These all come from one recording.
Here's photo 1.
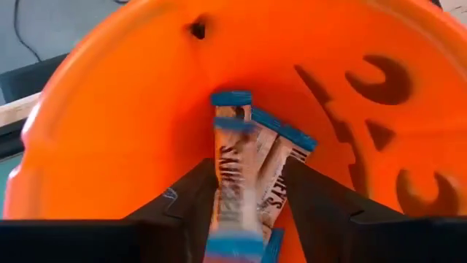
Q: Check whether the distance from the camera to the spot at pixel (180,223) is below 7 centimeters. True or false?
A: True.
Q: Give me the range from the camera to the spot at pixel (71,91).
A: 8.3 centimeters.
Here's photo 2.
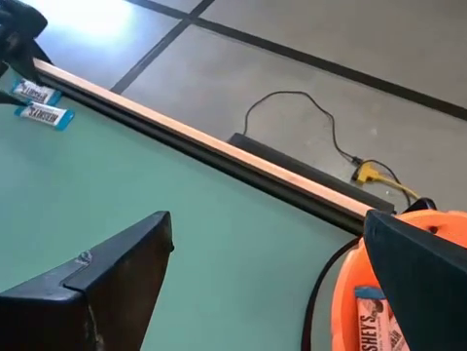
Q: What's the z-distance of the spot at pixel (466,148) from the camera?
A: 134.9 centimeters.
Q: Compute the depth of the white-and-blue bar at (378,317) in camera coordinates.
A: 31.2 centimeters.
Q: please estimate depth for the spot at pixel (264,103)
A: 157.2 centimeters.
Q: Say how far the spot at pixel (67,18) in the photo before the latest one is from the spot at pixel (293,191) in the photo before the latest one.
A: 130.5 centimeters.
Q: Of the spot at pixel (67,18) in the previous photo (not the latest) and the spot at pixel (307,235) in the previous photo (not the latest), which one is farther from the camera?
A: The spot at pixel (67,18) in the previous photo (not the latest).
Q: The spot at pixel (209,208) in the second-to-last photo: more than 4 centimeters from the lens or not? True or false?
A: True.
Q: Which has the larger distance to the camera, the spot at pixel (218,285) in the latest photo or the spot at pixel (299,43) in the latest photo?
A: The spot at pixel (299,43) in the latest photo.
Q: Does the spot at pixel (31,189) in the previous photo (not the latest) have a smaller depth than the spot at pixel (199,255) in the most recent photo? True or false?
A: True.
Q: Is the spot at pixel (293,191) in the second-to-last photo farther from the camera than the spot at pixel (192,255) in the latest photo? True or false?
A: False.
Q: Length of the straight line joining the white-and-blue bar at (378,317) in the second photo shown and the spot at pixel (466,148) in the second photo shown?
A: 138.4 centimeters.
